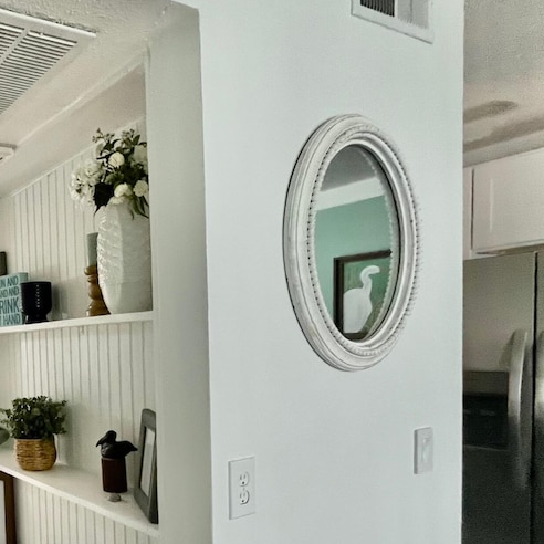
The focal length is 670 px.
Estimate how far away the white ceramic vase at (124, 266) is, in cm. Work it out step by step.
Edge pixels: (121, 202), (126, 313)
Actual size ~ 27.5 cm
Size in pixels = sqrt((126 - 121)**2 + (313 - 202)**2) = 111 px
Distance = focal length * actual size / size in pixels = 670 * 27.5 / 111 = 166.0 cm
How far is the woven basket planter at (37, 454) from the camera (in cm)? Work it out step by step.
Edge pixels: (15, 454), (56, 454)
Actual size ~ 14.5 cm
Size in pixels = 56 - 15 = 41 px
Distance = focal length * actual size / size in pixels = 670 * 14.5 / 41 = 237.0 cm
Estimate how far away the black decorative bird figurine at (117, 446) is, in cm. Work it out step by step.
Edge pixels: (95, 445), (137, 450)
Actual size ~ 12.1 cm
Size in pixels = sqrt((137 - 95)**2 + (450 - 445)**2) = 42 px
Distance = focal length * actual size / size in pixels = 670 * 12.1 / 42 = 193.0 cm
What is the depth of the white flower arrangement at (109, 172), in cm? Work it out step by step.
Edge pixels: (99, 129), (99, 210)
Actual size ~ 20.6 cm
Size in pixels = 210 - 129 = 81 px
Distance = focal length * actual size / size in pixels = 670 * 20.6 / 81 = 170.4 cm
